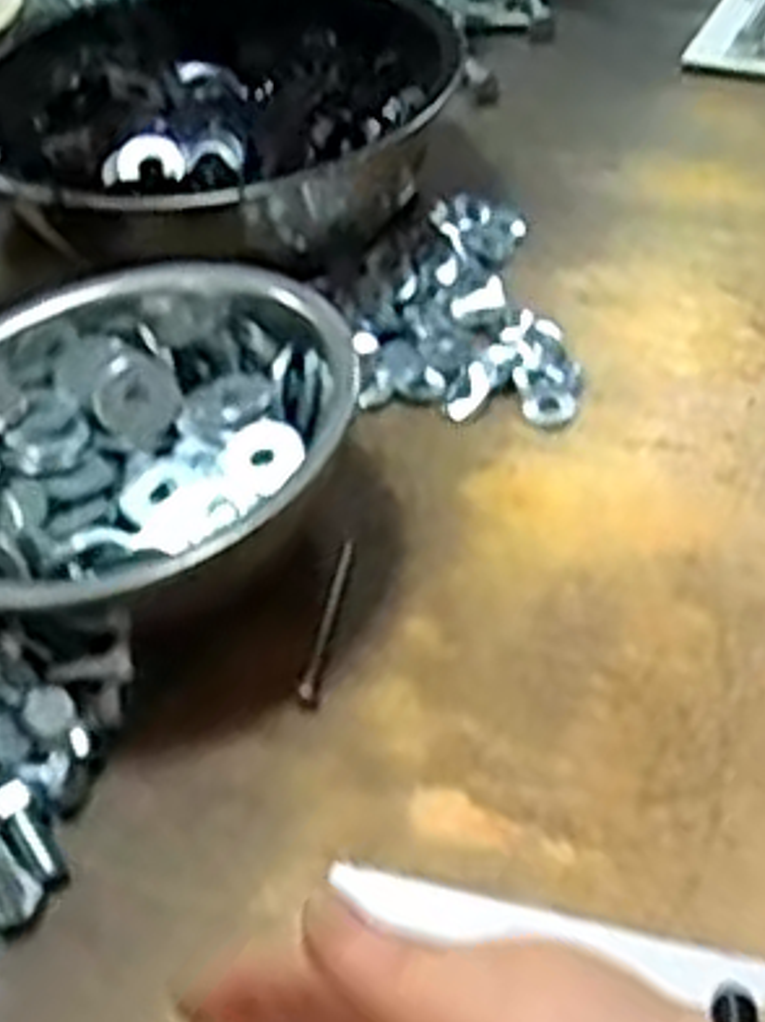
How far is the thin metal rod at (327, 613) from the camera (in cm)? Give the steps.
Endpoints: (348, 538), (304, 710)
Physical size ≈ 6.4 cm
Size in pixels = sqrt((348 - 304)^2 + (710 - 538)^2) = 178 px
Focal length ≈ 1470 px
Distance from the camera = focal length * physical size / size in pixels = 1470 * 6.4 / 178 = 52.9 cm
